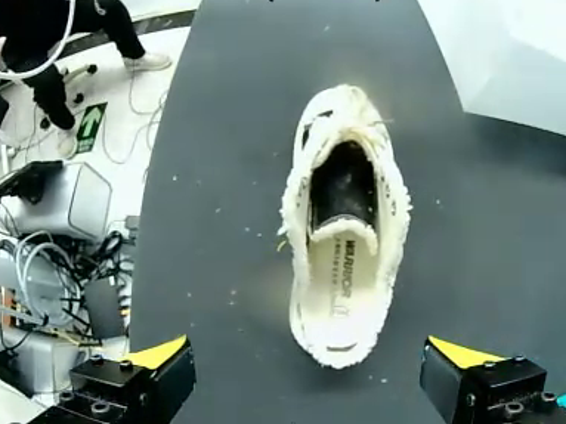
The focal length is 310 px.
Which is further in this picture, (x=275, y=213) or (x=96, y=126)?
(x=96, y=126)

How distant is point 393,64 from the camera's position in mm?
374

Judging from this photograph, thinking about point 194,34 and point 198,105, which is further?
point 194,34

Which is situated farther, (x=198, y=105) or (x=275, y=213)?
(x=198, y=105)

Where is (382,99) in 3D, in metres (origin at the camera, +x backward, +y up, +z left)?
(-0.351, 0.139, -0.118)

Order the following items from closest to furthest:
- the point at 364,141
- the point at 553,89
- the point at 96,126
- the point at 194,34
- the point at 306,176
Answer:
the point at 306,176 → the point at 364,141 → the point at 553,89 → the point at 194,34 → the point at 96,126

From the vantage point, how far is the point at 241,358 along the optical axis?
26.0cm

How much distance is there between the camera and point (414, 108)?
0.347 metres

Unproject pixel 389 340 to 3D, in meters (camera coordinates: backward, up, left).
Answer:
(-0.260, -0.119, -0.098)

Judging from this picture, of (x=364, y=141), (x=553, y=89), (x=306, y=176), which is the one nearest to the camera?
(x=306, y=176)

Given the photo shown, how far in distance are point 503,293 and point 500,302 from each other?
1.1cm

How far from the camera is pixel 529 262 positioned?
0.909 ft

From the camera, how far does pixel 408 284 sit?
0.277 m

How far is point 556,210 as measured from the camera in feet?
0.977

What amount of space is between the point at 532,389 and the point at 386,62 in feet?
1.360

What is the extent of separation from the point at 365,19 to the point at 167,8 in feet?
5.147

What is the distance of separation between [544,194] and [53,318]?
3.871 feet

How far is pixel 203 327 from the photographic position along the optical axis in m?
0.271

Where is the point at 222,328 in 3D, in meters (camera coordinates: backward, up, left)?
(-0.270, -0.106, 0.057)

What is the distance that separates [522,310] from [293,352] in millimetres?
258

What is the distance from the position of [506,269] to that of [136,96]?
1.544 meters

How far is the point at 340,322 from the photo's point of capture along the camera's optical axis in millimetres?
240

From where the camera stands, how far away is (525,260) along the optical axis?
278mm
